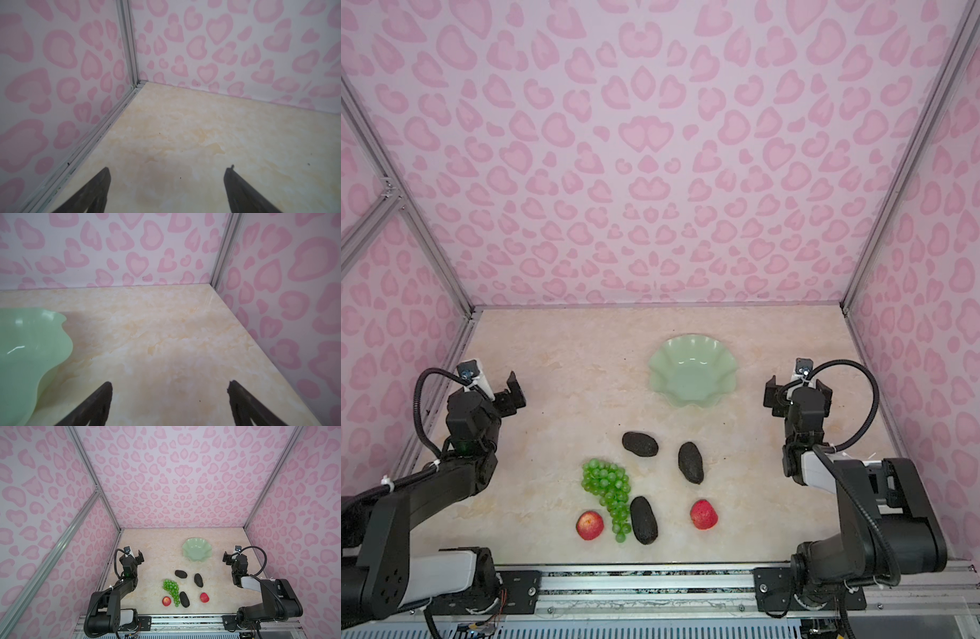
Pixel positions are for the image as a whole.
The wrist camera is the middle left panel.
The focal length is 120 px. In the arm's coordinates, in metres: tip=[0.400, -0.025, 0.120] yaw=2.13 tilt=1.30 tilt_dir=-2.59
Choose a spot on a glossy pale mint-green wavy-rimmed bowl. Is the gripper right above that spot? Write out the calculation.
Glossy pale mint-green wavy-rimmed bowl: at (46, 342)
Going straight down, the gripper lands at: (164, 419)
Gap right in the picture ≈ -0.208 m
Gap up in the picture ≈ 0.092 m
Picture right, in the arm's axes = (cos(yaw), sin(yaw)) = (cos(2.13), sin(2.13)) = (-0.531, 0.848)
Picture up, in the arm's axes = (-sin(yaw), cos(yaw)) = (-0.848, -0.531)
Move = gap right · picture right + gap up · picture up = -0.208 · (-0.531, 0.848) + 0.092 · (-0.848, -0.531) = (0.032, -0.225) m
Goal = tip + move = (0.400, -0.025) + (0.032, -0.225) = (0.432, -0.250) m
Distance to move = √(0.032² + (-0.225)²) = 0.227 m
Lined up (within 0.02 m)? 0.227 ≥ 0.02, so no
